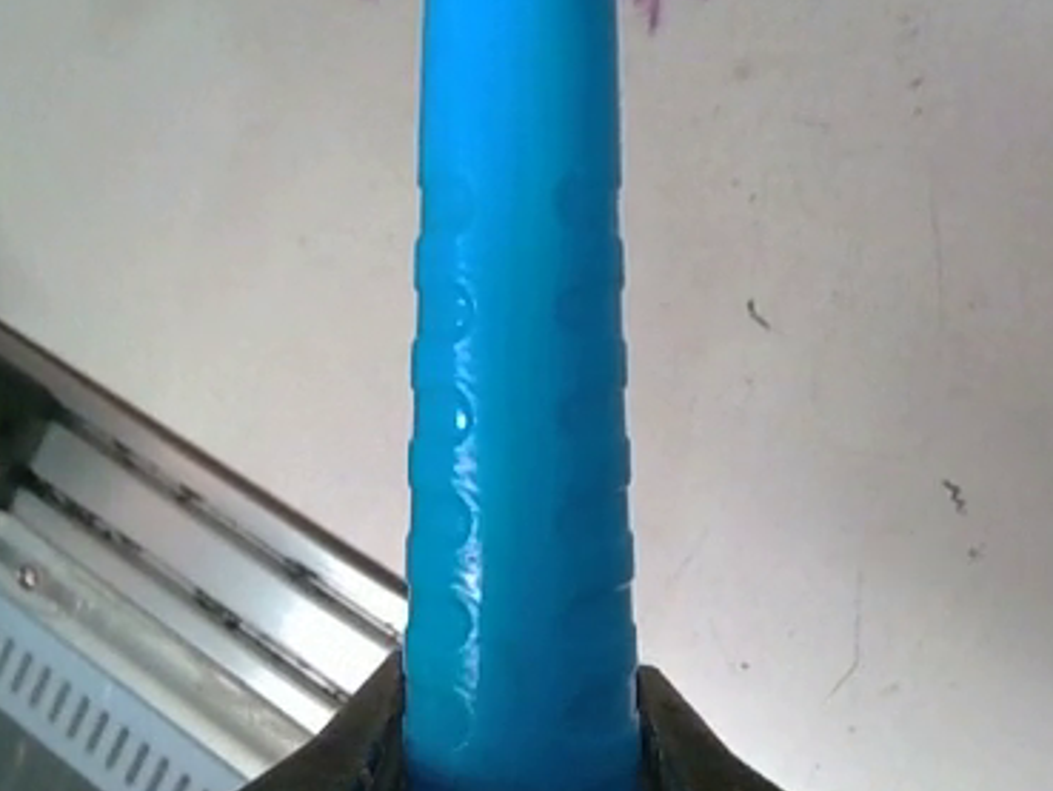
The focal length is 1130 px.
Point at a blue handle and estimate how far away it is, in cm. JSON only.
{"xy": [523, 729], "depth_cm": 10.5}
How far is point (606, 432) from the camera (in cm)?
11.5
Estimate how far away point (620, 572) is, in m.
0.113
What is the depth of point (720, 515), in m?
0.361
